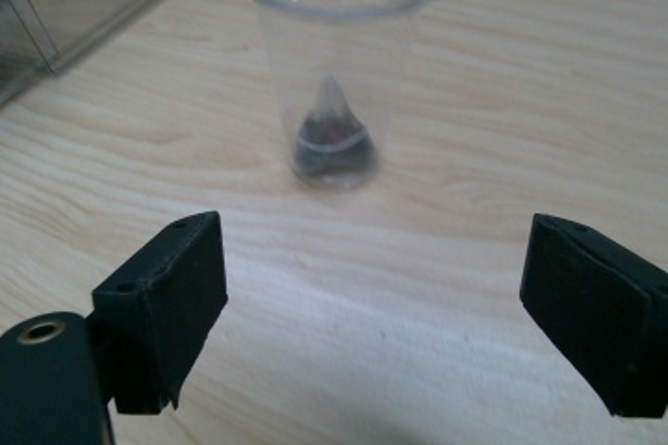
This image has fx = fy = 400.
In the real world, how wide is the tea bag near column 334, row 147 in cm? Number only.

2.8

